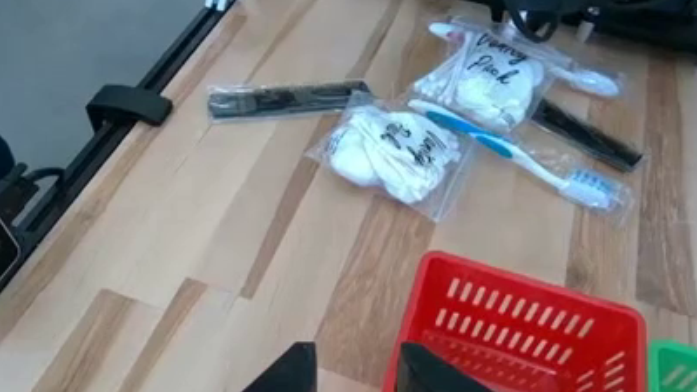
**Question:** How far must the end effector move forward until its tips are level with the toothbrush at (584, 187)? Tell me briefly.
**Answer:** To be level with the toothbrush at (584, 187), the gripper must still advance 0.299 metres.

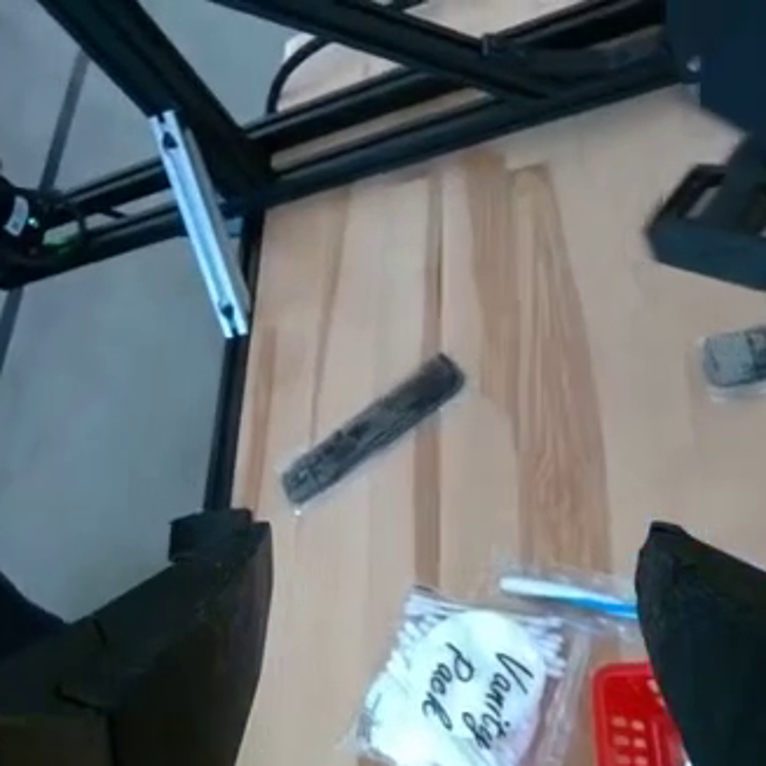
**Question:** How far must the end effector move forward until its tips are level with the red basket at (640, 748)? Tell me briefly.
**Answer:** To be level with the red basket at (640, 748), the gripper must still advance 0.153 metres.

